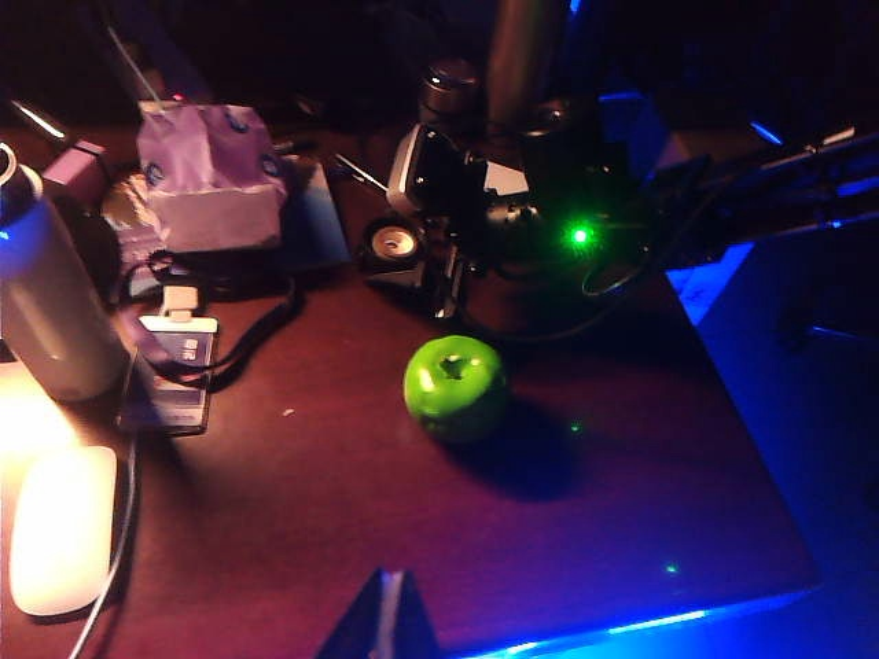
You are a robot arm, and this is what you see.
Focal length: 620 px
Say whether the arm needs to shift left or right to align with the green apple.
Answer:
Right
How far ahead along the tool axis is the green apple from the TCP? Report lengths in cm. Round it.
Answer:
31 cm
